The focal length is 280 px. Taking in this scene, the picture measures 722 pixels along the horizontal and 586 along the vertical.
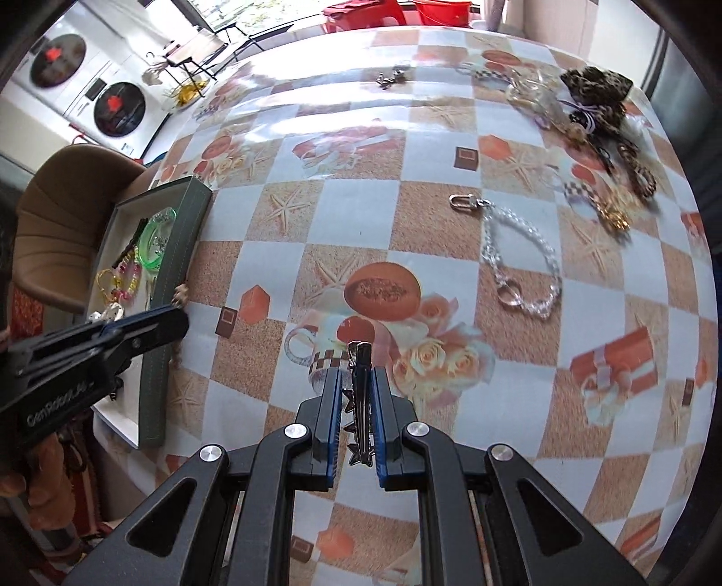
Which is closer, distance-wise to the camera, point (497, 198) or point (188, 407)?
point (497, 198)

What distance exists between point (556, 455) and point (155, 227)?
1.525ft

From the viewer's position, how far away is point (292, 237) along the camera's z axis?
22.1 centimetres

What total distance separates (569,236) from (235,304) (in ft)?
0.917

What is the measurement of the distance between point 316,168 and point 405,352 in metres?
0.180

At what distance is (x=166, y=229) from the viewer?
273mm

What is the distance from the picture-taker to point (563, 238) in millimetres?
163

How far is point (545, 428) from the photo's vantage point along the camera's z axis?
142 millimetres

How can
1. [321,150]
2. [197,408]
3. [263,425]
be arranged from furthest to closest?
[321,150]
[197,408]
[263,425]

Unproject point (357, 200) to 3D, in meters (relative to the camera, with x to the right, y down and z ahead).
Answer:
(0.003, -0.088, 0.213)

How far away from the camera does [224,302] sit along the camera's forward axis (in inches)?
8.97

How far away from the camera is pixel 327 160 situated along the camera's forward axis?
23.1 cm

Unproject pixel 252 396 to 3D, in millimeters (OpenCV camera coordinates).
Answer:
(-80, 70, 202)

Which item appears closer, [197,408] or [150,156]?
[197,408]

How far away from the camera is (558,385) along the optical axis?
0.146 m

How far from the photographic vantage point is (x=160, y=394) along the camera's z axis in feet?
0.724

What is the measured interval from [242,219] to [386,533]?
0.297m

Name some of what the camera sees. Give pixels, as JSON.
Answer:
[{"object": "brown upholstered chair", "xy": [62, 203]}]
